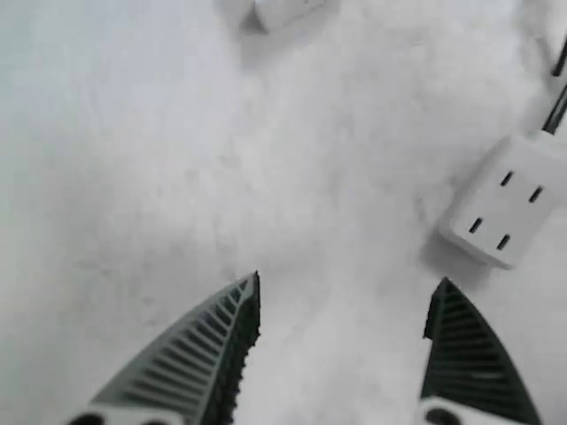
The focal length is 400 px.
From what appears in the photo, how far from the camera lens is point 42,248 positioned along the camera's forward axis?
19.1 cm

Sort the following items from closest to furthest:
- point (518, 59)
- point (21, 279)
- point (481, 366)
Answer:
point (481, 366)
point (518, 59)
point (21, 279)

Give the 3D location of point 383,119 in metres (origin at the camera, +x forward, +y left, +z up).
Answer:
(0.163, -0.044, 0.035)

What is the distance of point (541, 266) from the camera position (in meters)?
0.158

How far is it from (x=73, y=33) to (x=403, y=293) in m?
0.185

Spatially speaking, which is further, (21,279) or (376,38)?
(21,279)

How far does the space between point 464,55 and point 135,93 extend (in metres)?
0.138

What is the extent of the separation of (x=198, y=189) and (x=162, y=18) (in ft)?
0.252

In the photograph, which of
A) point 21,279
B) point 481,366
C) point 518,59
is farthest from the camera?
point 21,279

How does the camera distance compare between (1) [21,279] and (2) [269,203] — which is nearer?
(2) [269,203]

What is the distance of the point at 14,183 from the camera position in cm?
19.2

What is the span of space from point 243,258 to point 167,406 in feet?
0.316

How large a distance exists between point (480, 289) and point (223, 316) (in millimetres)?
109

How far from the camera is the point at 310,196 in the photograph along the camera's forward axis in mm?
169

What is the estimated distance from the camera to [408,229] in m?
0.164

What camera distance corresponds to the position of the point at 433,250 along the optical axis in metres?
0.163

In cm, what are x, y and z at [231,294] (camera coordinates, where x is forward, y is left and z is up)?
(11.8, 1.3, -2.5)

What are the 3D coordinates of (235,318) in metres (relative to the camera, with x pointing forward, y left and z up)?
(0.107, 0.010, -0.029)

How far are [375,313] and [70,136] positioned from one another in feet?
0.516

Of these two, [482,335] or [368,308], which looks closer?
[482,335]

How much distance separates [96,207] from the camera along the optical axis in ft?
0.609

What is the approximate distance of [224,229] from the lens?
0.176 meters

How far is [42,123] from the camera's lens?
0.620ft
